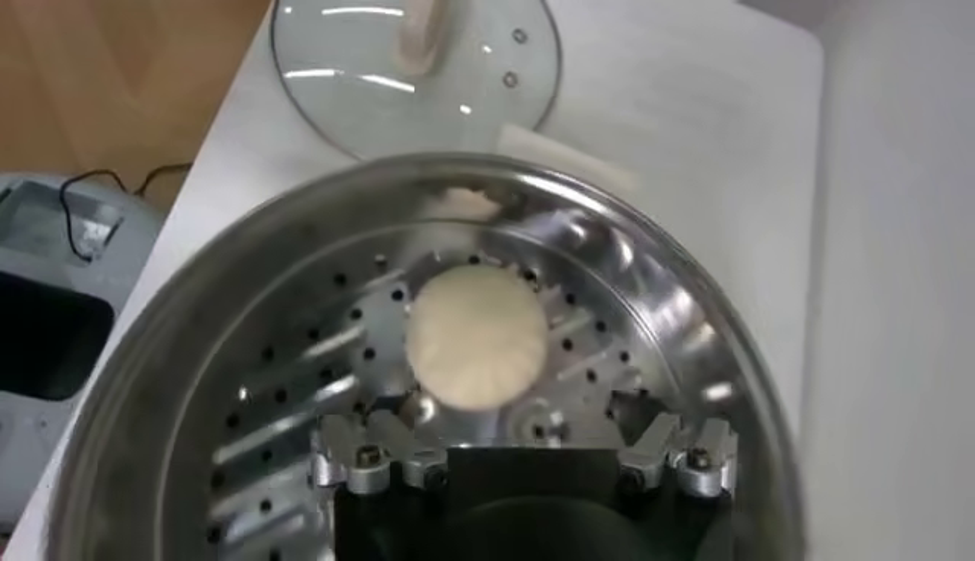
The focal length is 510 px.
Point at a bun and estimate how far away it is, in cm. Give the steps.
Position in the image: (473, 339)
Endpoints: (477, 264), (477, 410)
Apparent span = 410 − 264 = 146 px
Actual span ≈ 7.4 cm
Depth = focal length × actual span / apparent span = 510 × 7.4 / 146 = 25.8 cm
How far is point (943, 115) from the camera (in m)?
0.45
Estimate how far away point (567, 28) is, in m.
0.54
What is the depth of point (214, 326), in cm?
23.4
